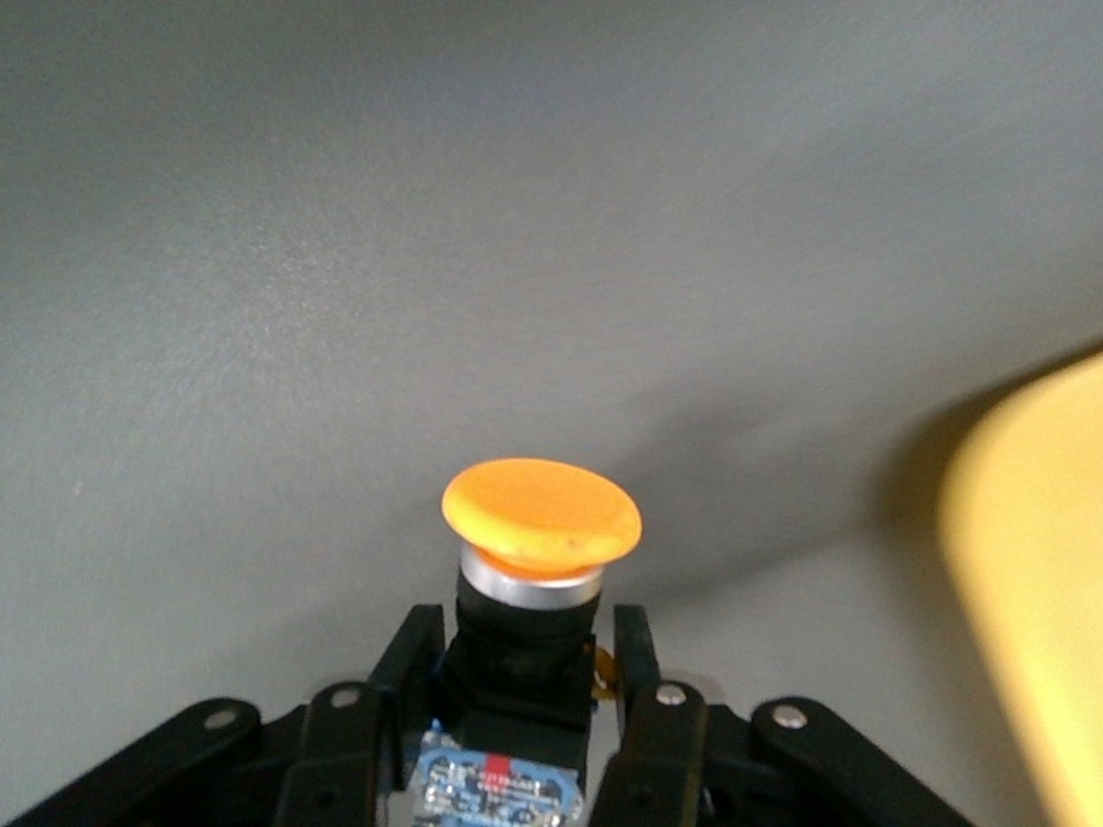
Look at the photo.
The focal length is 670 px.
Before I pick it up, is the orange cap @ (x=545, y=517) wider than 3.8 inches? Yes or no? no
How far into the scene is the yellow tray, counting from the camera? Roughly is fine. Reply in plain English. I'd say 8 inches.
